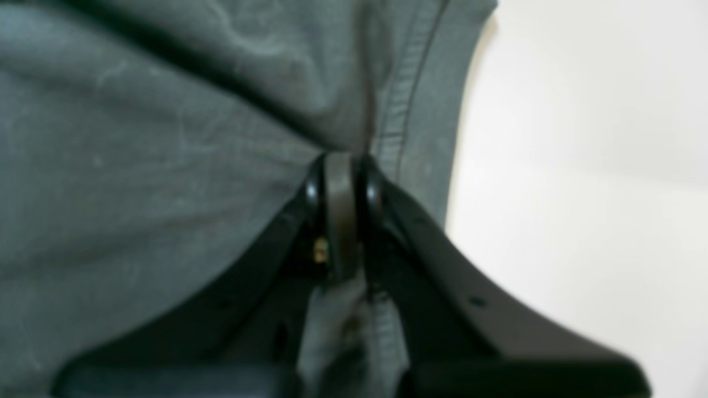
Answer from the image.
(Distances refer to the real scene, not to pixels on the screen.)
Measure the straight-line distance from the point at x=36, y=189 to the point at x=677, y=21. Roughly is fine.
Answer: About 25 cm.
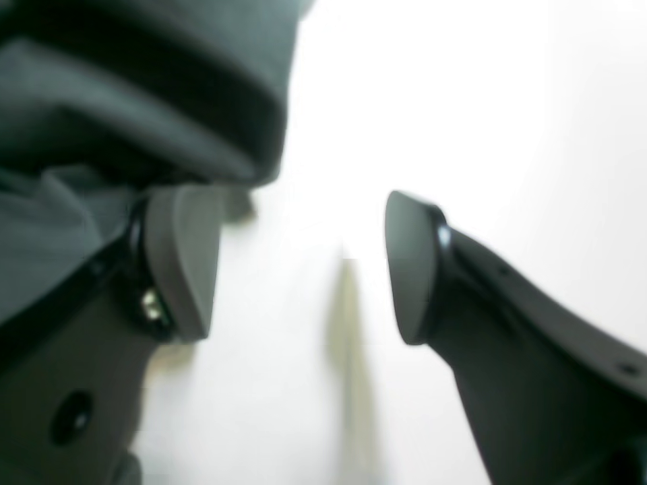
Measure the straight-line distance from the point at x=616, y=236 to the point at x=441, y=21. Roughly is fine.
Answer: About 11 cm.
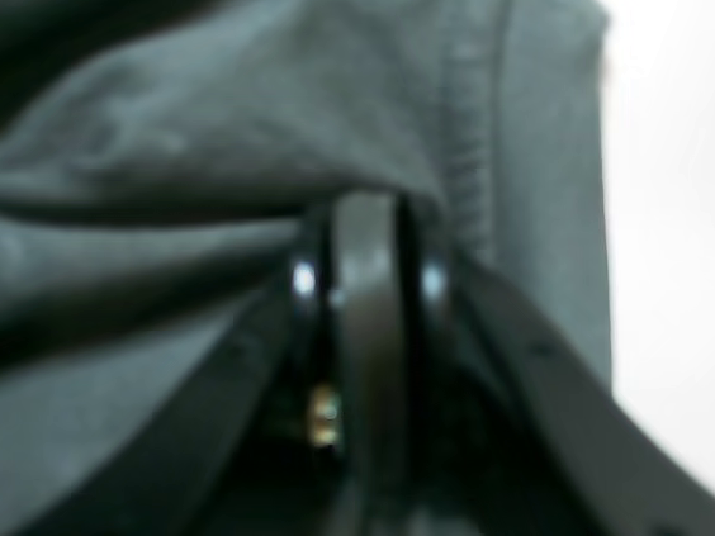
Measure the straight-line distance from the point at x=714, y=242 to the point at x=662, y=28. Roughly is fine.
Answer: About 4 cm.
